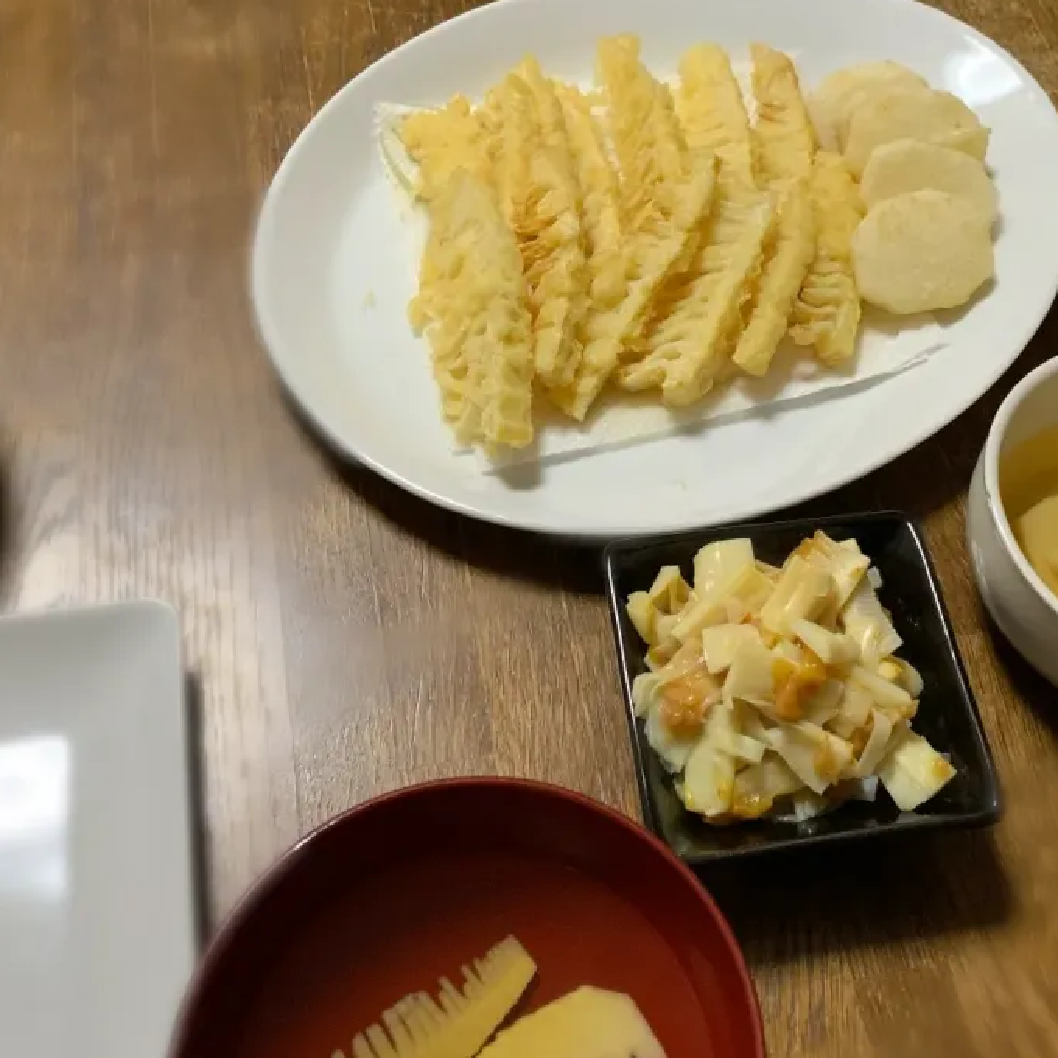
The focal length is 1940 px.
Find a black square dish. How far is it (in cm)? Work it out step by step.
Location: (917, 649)
Endpoints: (613, 613), (993, 761)
Apparent size = √((993 - 613)² + (761 - 613)²) = 408 px
Real size ≈ 11.1 cm
Distance = focal length · real size / apparent size = 1940 · 11.1 / 408 = 52.8 cm
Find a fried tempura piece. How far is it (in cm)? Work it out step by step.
Location: (791, 192)
Endpoints: (760, 375), (783, 53)
Apparent size = √((783 - 760)² + (375 - 53)²) = 323 px
Real size ≈ 10.7 cm
Distance = focal length · real size / apparent size = 1940 · 10.7 / 323 = 64.3 cm
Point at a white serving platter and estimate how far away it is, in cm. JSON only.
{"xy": [683, 465], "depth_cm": 58.9}
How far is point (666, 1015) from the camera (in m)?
0.480
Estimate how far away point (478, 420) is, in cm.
57.7
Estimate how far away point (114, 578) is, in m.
0.560
